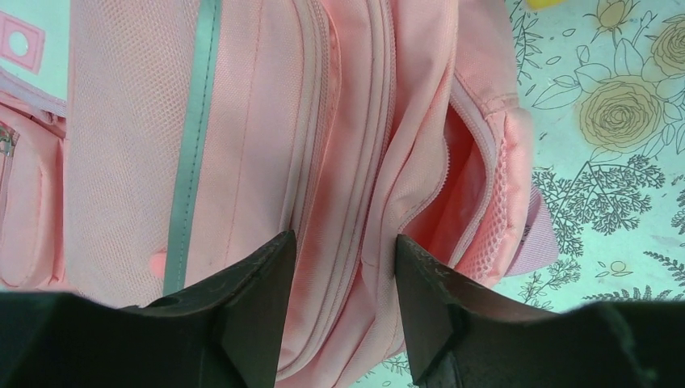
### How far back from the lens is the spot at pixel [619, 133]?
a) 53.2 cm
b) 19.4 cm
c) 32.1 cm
b

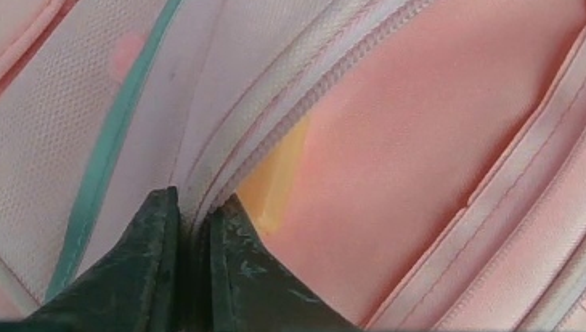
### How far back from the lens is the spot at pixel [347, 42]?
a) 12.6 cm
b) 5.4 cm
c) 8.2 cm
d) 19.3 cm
a

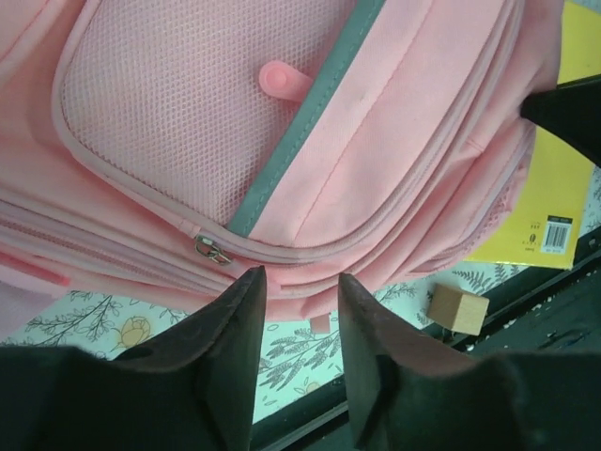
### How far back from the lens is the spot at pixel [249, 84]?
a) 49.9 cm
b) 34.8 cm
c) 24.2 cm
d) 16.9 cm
d

